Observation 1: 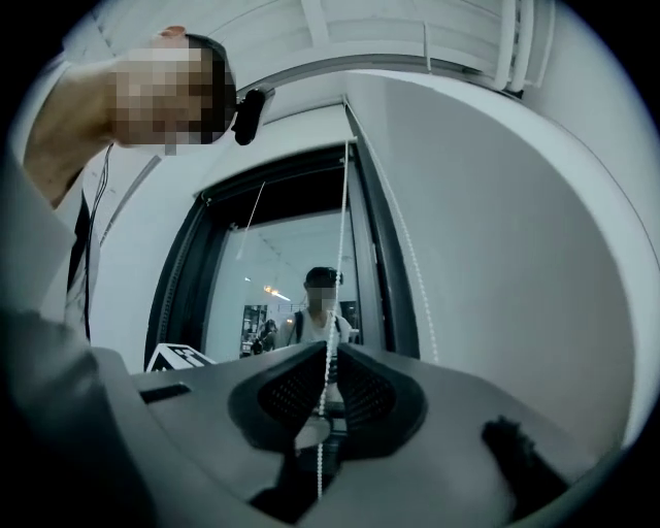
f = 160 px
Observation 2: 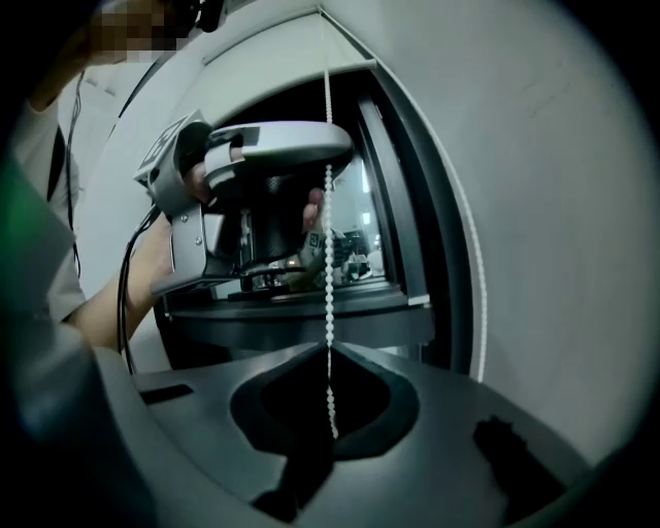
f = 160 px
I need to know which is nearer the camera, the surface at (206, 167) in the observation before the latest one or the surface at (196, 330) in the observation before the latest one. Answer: That would be the surface at (196, 330) in the observation before the latest one.
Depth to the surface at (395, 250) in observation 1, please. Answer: 27.0 cm.
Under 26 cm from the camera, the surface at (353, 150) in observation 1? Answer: no
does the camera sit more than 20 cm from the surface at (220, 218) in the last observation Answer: no
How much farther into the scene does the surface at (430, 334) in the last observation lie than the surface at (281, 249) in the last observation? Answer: It's 8.1 cm farther away.
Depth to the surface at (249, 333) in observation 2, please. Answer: Depth: 29.7 cm.
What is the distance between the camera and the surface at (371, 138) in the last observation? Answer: The surface at (371, 138) in the last observation sits about 23.0 cm away.
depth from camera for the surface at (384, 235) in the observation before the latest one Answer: Depth: 28.9 cm.
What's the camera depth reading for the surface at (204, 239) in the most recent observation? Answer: Roughly 10.4 cm from the viewpoint.
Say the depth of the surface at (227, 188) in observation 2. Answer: Roughly 11.1 cm from the viewpoint.
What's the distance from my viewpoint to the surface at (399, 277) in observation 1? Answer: That's 24.7 cm.
